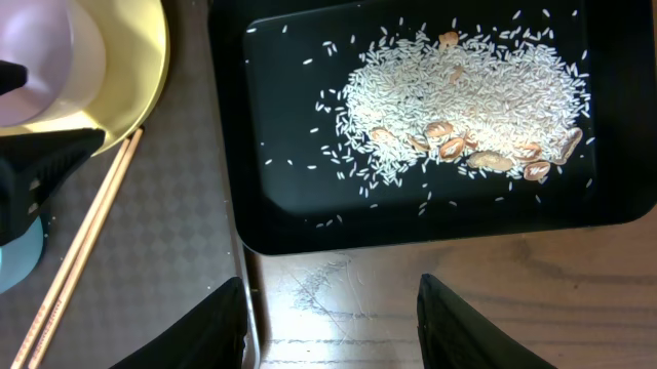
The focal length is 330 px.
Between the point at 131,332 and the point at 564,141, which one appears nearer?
the point at 564,141

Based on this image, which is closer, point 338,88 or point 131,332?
point 338,88

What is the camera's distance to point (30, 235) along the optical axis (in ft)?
0.890

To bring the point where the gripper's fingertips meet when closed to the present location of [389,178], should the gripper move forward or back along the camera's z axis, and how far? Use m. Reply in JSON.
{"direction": "forward", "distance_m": 0.160}

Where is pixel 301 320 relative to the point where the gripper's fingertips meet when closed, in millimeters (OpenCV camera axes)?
(-20, 79, 180)

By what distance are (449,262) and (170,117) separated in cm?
25.1

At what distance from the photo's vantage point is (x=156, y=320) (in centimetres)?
28.5

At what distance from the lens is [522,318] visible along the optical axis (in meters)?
0.256

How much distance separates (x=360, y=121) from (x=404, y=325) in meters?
0.166

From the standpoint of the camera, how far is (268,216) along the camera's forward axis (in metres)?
0.267

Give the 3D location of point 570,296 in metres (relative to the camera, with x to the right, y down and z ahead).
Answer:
(0.186, 0.087, 0.251)

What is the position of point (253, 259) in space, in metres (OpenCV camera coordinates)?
(-0.059, 0.063, 0.274)

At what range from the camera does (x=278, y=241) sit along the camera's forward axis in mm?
256

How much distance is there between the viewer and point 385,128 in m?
0.251

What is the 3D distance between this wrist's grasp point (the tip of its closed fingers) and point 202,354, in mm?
36

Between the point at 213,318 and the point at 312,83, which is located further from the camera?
the point at 312,83

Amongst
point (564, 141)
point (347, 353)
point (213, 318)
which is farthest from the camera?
point (347, 353)

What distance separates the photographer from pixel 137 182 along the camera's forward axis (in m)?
0.277

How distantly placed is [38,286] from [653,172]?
0.482 m

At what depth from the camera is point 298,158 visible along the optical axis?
0.858 feet

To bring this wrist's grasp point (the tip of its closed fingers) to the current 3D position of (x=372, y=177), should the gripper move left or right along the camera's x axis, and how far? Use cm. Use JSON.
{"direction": "right", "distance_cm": 3.6}

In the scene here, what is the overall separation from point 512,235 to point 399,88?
141mm

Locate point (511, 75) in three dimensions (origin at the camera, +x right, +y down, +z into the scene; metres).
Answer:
(0.134, -0.078, 0.238)

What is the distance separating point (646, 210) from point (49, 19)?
45.9 cm

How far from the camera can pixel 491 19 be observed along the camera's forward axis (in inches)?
9.37

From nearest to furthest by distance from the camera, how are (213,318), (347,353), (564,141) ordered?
(213,318), (564,141), (347,353)

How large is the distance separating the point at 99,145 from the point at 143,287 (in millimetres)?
129
